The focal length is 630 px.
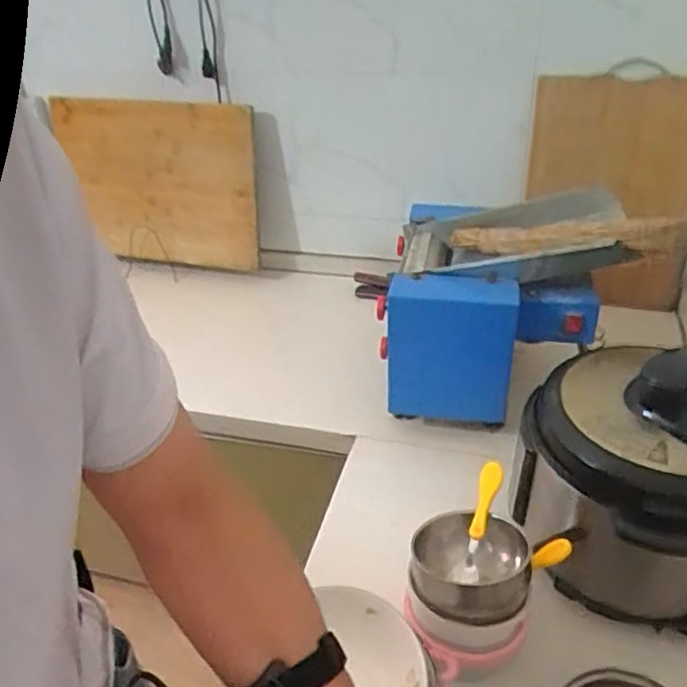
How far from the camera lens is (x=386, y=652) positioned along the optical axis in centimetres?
64.2

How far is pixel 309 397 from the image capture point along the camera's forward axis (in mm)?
1387

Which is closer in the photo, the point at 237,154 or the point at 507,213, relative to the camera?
the point at 507,213

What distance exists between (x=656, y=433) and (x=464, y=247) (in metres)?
0.506

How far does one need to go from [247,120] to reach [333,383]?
1.871 ft

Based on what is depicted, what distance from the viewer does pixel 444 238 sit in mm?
1094

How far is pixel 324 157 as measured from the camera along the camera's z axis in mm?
1308

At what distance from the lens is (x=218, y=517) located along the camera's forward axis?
40.5 centimetres

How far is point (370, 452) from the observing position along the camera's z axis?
104.8 centimetres

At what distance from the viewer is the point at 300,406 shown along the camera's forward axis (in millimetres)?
1375

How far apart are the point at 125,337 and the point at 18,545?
4.46 inches

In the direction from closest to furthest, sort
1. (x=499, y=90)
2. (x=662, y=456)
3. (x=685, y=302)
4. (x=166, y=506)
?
(x=166, y=506)
(x=662, y=456)
(x=499, y=90)
(x=685, y=302)

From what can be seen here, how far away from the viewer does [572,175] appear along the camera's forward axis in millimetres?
1360

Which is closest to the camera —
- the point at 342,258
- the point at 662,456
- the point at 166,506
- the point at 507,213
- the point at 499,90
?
the point at 166,506

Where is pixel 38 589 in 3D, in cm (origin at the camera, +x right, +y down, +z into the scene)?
(-15.5, 12.5, 32.3)

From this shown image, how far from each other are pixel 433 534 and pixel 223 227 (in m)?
0.961

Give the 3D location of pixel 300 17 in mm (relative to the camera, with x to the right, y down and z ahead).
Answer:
(-82, -618, 1200)

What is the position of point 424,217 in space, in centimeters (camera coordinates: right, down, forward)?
(14.0, -21.8, 109.7)

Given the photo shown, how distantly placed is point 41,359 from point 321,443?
0.800m

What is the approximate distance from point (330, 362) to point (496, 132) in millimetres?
578

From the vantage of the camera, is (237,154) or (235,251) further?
(235,251)

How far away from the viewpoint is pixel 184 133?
4.248ft

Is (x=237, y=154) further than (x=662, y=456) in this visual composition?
Yes
